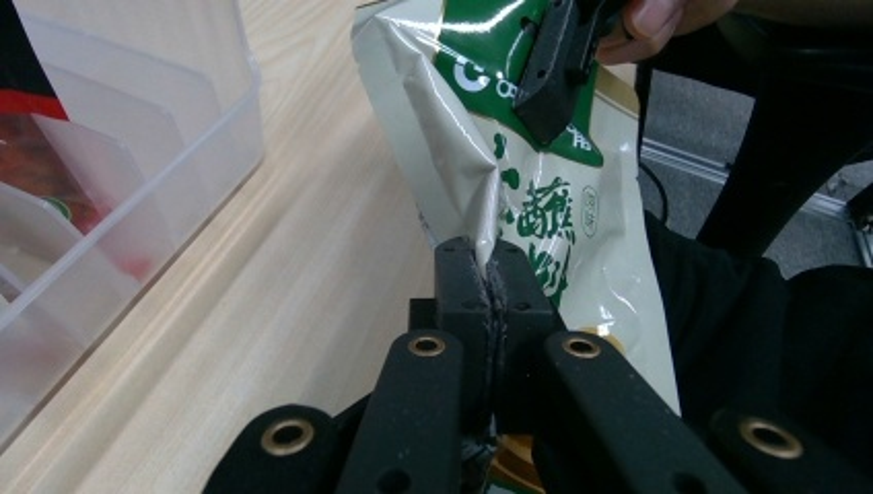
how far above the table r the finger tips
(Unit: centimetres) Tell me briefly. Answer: The tips are 9 centimetres up.
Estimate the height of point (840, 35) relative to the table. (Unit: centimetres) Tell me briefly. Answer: It's 7 centimetres up.
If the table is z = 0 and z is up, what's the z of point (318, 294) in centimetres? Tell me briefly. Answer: It's 0 centimetres up.
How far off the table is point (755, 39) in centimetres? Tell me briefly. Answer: It's 5 centimetres up.
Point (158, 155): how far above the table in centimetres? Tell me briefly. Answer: It's 5 centimetres up.
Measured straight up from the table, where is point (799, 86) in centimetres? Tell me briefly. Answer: Its height is 4 centimetres.
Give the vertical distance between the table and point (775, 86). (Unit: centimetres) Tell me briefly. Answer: Its height is 4 centimetres.
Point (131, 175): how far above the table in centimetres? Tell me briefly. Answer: It's 5 centimetres up.
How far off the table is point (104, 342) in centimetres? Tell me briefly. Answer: Its height is 0 centimetres.
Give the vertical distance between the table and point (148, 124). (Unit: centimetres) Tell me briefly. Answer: It's 6 centimetres up.
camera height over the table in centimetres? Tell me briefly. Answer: The camera is at 18 centimetres.
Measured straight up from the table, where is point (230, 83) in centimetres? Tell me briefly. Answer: It's 4 centimetres up.
